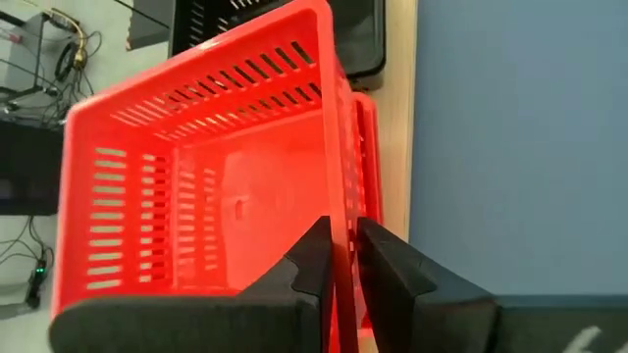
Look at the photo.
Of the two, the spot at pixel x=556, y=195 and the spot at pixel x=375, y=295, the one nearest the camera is the spot at pixel x=375, y=295.
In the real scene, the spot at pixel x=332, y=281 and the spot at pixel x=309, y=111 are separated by 113 mm, point to point.
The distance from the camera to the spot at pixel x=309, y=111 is 177 mm.
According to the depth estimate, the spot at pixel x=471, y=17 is 242 mm from the camera.
